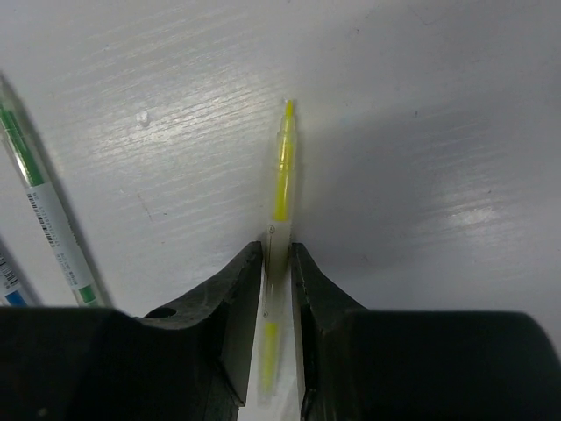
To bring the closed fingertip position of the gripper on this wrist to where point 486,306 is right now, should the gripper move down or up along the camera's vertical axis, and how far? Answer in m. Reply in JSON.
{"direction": "down", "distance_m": 0.025}

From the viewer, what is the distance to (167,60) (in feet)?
0.418

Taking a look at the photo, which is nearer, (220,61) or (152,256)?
(220,61)

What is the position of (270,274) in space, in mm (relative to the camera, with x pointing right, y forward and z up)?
(-8, 151, -29)

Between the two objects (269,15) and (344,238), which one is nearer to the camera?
(269,15)

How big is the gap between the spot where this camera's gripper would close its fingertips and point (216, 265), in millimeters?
27

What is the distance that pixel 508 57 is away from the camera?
0.396 feet

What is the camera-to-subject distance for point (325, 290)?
9.2 centimetres

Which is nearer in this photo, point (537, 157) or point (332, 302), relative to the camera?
point (332, 302)

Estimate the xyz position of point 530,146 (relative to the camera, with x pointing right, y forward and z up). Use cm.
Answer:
(9.2, 13.0, 2.3)

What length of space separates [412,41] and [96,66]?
117 millimetres

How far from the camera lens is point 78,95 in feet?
0.437

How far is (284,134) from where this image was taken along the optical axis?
133 millimetres

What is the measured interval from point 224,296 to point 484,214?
0.362ft

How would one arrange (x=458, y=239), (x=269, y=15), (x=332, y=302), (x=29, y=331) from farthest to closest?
(x=458, y=239) > (x=269, y=15) > (x=332, y=302) > (x=29, y=331)

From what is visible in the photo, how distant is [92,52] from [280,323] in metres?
0.136

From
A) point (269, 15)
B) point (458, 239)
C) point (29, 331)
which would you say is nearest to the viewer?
point (29, 331)

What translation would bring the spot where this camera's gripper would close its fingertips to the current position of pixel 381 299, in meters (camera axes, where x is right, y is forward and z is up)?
(0.048, 0.004, -0.022)

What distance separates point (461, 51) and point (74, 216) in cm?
16.9

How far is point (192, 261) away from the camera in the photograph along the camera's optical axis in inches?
6.02

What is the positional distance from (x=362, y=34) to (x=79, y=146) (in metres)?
0.119

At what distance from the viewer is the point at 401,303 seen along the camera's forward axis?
15.4cm

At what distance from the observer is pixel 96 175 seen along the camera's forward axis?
14.3cm

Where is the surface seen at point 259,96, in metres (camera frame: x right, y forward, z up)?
(-0.011, 0.130, 0.042)

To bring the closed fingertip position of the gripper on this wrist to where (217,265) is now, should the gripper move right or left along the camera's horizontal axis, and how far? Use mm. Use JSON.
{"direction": "left", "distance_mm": 25}

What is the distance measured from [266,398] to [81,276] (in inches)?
4.24

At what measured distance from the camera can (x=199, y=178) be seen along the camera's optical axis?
141mm
